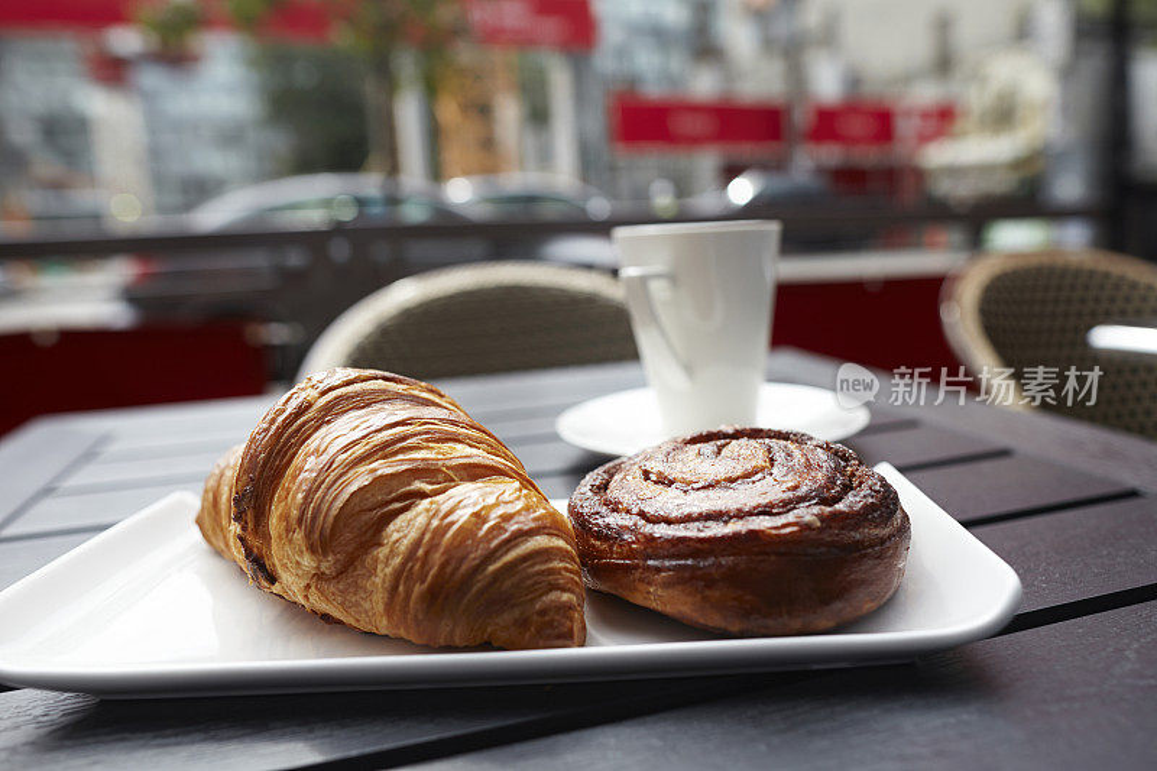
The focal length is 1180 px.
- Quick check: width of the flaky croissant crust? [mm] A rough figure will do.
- 75 mm
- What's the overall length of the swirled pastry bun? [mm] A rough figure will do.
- 102 mm
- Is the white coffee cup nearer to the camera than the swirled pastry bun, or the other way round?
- the swirled pastry bun
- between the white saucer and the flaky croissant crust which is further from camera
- the white saucer
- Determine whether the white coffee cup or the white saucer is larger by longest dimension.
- the white saucer
